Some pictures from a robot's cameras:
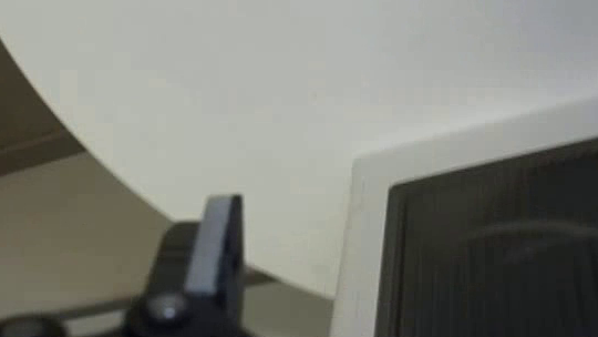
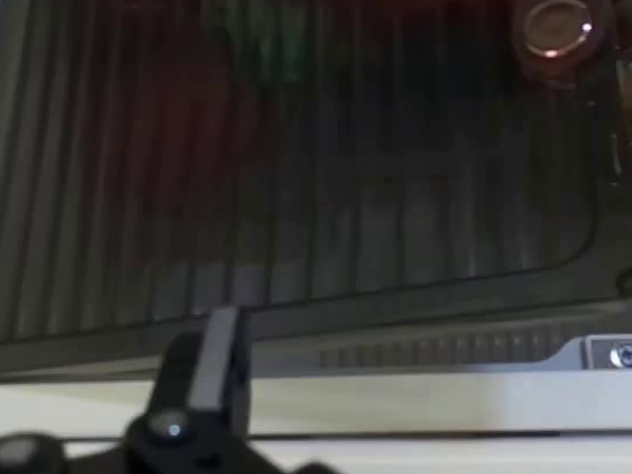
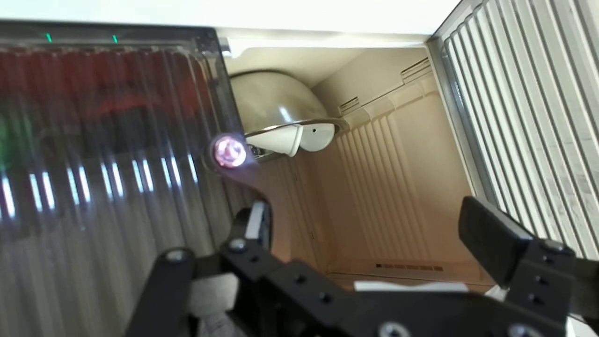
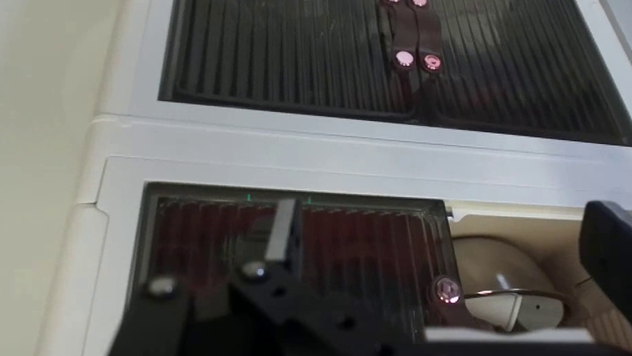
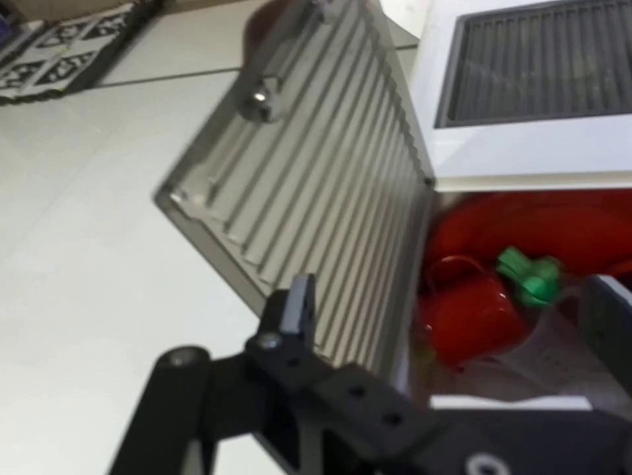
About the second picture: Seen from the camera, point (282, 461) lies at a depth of two hundred twenty-two millimetres.
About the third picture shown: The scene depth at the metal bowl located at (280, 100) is three hundred forty-two millimetres.
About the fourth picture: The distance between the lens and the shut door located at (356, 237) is three hundred thirty-five millimetres.
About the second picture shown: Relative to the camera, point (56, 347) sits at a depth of two hundred thirty-four millimetres.
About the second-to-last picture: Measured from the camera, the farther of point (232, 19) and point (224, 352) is point (232, 19).
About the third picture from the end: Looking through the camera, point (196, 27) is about one hundred seventy-six millimetres away.
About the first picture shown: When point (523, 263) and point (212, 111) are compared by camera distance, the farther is point (212, 111).
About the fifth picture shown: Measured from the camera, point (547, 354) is four hundred sixty millimetres away.
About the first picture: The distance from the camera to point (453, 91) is six hundred twenty-eight millimetres.
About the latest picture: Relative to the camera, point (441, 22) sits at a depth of five hundred nineteen millimetres.
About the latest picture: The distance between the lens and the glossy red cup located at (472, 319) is four hundred sixty millimetres.
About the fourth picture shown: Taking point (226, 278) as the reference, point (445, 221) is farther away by forty-seven millimetres.
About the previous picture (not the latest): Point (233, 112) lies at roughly three hundred fifty-two millimetres from the camera.
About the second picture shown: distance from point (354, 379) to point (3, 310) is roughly one hundred two millimetres
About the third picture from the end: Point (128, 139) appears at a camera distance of one hundred fifty-six millimetres.
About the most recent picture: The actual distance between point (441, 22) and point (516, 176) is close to two hundred forty-six millimetres.
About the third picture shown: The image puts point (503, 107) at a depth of two hundred fifty-five millimetres.
